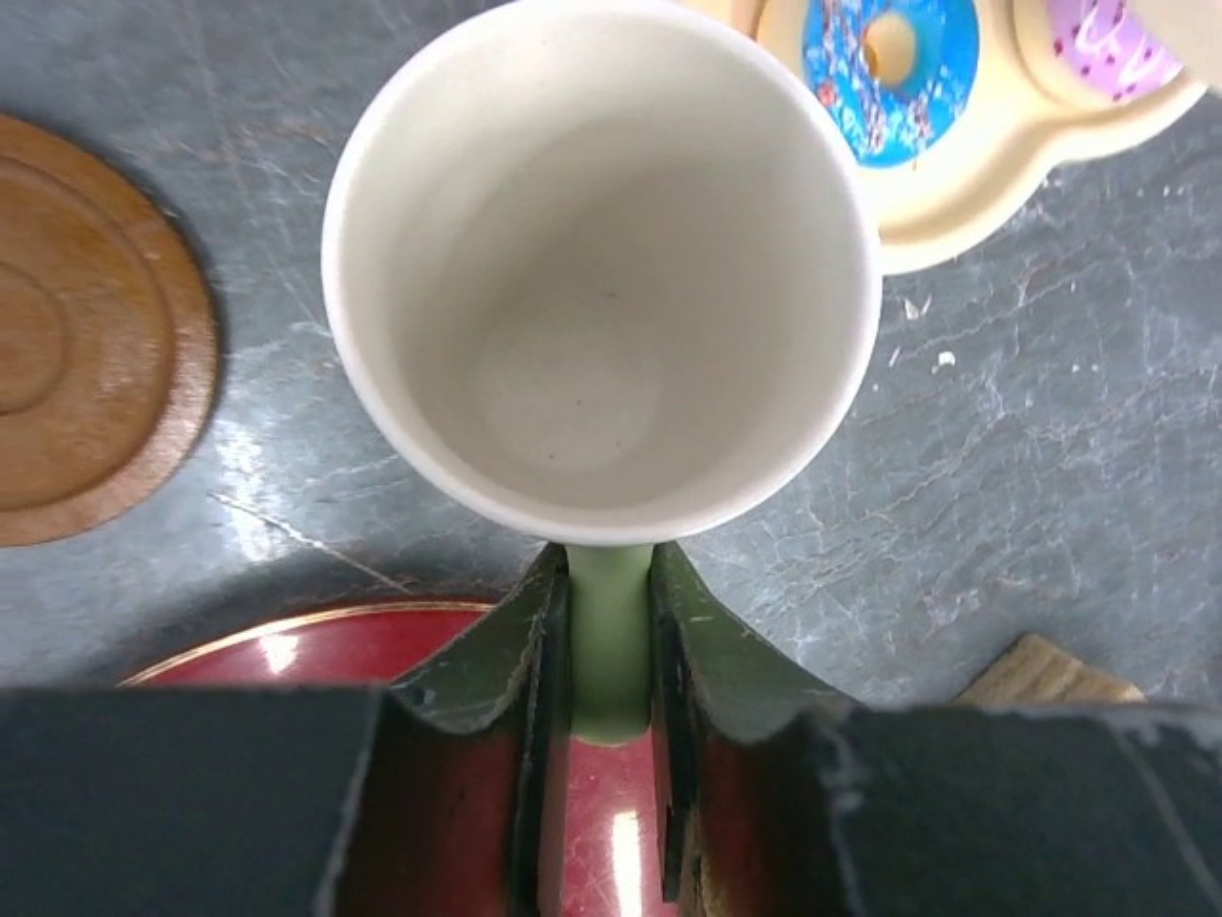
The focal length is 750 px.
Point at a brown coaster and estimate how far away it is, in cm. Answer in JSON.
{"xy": [107, 323], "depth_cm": 19.4}
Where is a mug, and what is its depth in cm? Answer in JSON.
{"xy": [604, 277], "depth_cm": 16.6}
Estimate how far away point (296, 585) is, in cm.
23.2
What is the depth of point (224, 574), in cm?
22.5
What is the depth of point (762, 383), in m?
0.134
